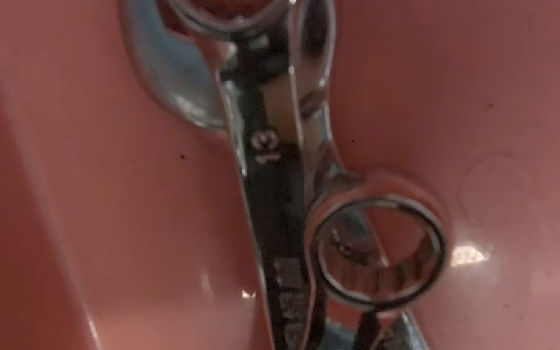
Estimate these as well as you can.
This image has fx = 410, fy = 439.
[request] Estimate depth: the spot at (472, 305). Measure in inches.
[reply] 3.1 in
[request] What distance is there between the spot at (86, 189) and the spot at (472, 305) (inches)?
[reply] 3.1 in
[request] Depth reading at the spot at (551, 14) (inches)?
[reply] 2.5 in
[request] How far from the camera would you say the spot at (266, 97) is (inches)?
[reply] 2.5 in
